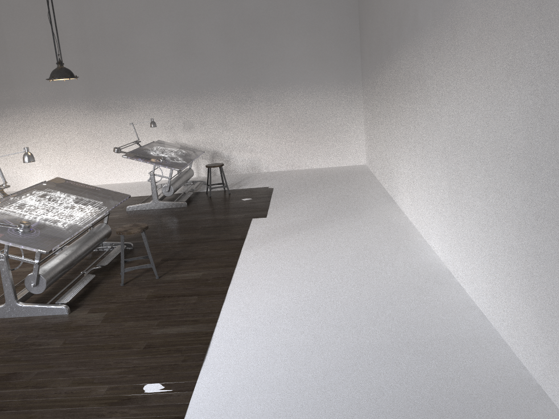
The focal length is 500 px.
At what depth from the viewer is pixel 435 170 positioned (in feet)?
15.9

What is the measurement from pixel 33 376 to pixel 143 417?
102cm

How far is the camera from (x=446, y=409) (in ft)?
9.14

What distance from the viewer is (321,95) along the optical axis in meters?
10.0

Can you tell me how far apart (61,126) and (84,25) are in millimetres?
2103

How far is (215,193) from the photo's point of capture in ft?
29.0

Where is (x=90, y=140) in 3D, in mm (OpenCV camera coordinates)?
(-3936, -1437, 10449)

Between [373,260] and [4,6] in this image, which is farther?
[4,6]

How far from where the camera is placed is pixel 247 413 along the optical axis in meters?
2.90

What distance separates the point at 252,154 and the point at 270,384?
7586mm

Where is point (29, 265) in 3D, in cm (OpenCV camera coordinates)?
(-285, 64, 577)

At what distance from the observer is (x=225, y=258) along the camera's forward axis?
546 cm

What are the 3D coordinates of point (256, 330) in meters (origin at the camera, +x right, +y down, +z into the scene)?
(-0.17, 0.91, 3.83)

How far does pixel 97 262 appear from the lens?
5.69 m

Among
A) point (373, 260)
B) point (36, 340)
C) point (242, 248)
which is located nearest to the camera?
point (36, 340)

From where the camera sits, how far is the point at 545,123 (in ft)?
8.39

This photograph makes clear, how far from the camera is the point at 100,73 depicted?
10096 millimetres

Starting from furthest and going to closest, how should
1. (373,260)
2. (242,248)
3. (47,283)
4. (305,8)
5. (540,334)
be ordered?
(305,8) → (242,248) → (373,260) → (47,283) → (540,334)

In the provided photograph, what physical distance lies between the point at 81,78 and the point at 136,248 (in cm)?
562

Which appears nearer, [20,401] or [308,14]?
[20,401]

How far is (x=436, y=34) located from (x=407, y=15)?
1.24m

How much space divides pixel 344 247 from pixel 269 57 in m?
5.65

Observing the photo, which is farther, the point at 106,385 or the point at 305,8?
the point at 305,8
